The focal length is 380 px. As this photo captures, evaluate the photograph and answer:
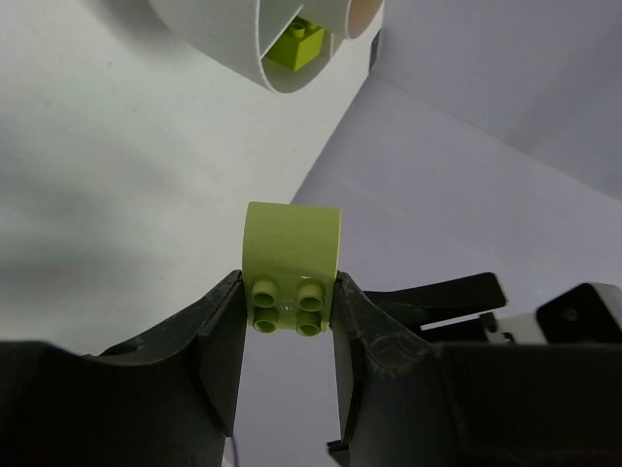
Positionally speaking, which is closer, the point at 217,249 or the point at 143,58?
the point at 143,58

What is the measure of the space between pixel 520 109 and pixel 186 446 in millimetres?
799

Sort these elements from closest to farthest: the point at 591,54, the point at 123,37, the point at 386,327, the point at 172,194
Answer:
the point at 386,327
the point at 123,37
the point at 172,194
the point at 591,54

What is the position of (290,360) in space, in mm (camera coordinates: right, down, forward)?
(-29, 266, 823)

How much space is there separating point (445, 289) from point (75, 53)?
242mm

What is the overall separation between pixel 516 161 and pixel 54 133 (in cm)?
85.3

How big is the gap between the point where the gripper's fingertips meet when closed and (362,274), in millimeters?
690

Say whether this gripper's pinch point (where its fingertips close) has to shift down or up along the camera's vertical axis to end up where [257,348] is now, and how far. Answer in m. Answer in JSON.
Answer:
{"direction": "down", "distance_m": 0.226}

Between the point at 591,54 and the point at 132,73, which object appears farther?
the point at 591,54

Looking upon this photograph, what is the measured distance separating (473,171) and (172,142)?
27.36 inches

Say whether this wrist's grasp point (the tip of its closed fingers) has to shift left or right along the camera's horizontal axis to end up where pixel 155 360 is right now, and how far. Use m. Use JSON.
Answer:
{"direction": "left", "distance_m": 0.019}

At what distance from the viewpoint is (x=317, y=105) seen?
0.61 m

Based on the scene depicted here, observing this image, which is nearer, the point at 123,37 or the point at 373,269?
the point at 123,37

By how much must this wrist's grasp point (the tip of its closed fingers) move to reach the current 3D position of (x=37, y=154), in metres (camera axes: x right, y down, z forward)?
(-0.145, -0.064, 0.064)

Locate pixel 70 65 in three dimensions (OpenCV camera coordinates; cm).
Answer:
(-12.5, -9.2, 20.3)

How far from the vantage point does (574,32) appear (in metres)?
0.50

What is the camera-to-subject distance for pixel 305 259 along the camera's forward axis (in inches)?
4.89

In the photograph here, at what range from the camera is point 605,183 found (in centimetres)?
75.4

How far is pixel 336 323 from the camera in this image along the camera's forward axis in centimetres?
12.2

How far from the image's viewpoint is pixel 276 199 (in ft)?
2.29

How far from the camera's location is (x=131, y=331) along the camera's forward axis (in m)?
0.45

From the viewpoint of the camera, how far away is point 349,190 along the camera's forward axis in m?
0.84

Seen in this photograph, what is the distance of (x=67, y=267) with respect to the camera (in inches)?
11.30

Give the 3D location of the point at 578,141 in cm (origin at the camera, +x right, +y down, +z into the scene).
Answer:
(50.0, -17.4, 68.5)

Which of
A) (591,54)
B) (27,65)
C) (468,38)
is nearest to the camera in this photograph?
(27,65)

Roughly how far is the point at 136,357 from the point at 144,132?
0.840 ft

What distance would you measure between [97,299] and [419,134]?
2.374 feet
